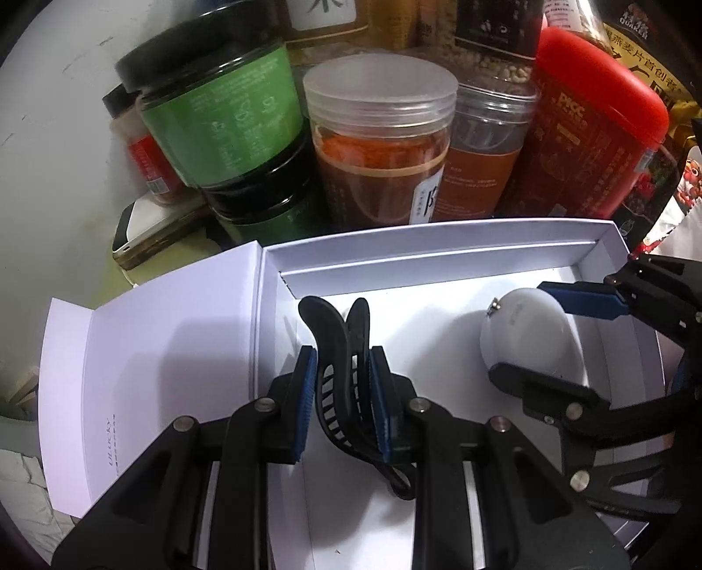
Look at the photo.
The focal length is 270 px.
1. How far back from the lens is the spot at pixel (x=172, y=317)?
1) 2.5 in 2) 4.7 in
2)
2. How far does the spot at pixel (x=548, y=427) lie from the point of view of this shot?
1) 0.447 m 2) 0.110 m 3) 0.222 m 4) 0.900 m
2)
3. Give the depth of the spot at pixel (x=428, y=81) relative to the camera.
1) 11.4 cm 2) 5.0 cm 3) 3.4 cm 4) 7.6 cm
4)
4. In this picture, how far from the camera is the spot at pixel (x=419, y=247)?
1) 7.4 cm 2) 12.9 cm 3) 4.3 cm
2)
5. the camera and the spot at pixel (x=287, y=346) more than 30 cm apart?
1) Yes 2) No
2)
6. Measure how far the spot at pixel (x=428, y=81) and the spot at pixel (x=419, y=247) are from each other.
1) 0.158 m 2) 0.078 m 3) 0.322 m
2)
